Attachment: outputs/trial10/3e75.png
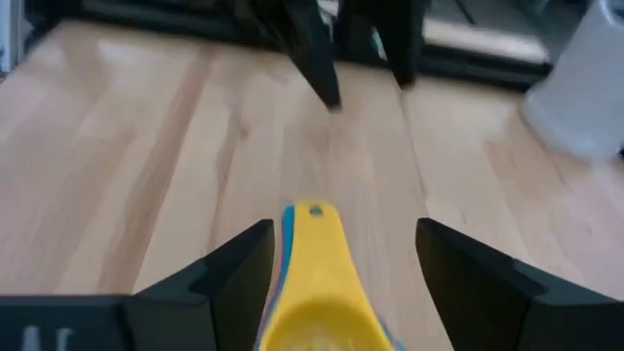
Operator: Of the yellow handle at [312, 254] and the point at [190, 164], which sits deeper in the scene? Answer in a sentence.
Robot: Between the point at [190, 164] and the yellow handle at [312, 254], the one that lies farther from the camera is the point at [190, 164].
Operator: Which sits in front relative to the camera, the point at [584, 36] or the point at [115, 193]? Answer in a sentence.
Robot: Between the point at [584, 36] and the point at [115, 193], the one more in the foreground is the point at [115, 193].
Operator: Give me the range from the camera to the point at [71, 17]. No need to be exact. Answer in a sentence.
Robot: Looking through the camera, the point at [71, 17] is about 37 cm away.
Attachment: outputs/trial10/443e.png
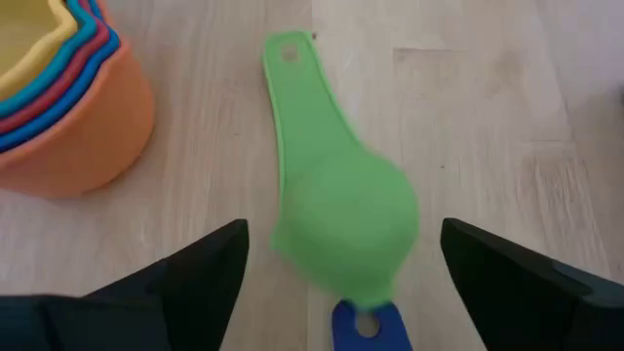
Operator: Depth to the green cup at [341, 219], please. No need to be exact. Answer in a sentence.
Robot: In this image, the depth of the green cup at [341, 219] is roughly 12 cm.
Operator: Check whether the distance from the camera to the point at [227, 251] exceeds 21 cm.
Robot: no
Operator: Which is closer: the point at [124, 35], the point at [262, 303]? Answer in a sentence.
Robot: In the comparison between the point at [124, 35] and the point at [262, 303], the closer to the camera is the point at [262, 303].
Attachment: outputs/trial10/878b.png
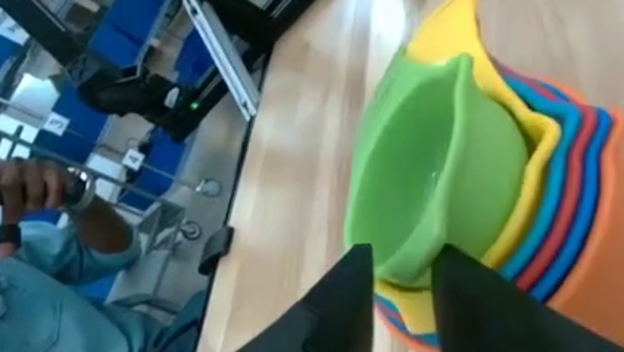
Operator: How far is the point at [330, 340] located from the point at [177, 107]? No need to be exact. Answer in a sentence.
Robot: The 3D distance between the point at [330, 340] and the point at [177, 107] comes to 69 cm.
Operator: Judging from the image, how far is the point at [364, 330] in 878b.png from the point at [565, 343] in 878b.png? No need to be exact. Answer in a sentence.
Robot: The Euclidean distance from the point at [364, 330] in 878b.png to the point at [565, 343] in 878b.png measures 3 cm.
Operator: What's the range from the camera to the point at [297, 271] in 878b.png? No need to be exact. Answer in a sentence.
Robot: The distance from the camera to the point at [297, 271] in 878b.png is 30 cm.
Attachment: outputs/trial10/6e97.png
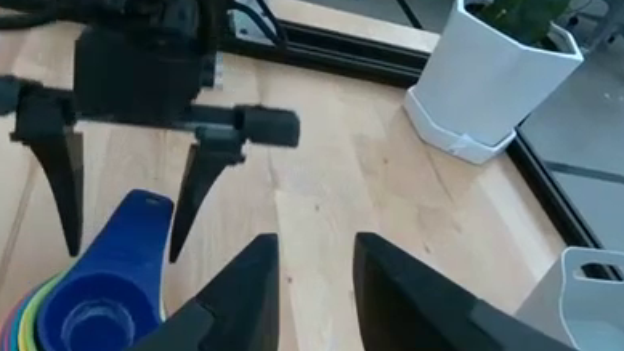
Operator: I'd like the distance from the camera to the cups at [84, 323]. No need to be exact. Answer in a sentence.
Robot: The camera is separated from the cups at [84, 323] by 23 cm.
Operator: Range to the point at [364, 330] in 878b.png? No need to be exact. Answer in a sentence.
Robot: In camera coordinates, the point at [364, 330] in 878b.png has a depth of 8 cm.
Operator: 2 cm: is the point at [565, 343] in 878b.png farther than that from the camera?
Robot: yes
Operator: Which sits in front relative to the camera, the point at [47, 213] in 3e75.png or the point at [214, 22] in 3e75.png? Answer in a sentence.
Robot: Between the point at [47, 213] in 3e75.png and the point at [214, 22] in 3e75.png, the one that comes first in depth is the point at [47, 213] in 3e75.png.
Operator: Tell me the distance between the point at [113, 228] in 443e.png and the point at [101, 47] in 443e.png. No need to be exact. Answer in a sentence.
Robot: distance from the point at [113, 228] in 443e.png to the point at [101, 47] in 443e.png is roughly 8 cm
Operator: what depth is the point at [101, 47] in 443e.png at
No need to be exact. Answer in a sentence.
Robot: The camera is separated from the point at [101, 47] in 443e.png by 10 cm.
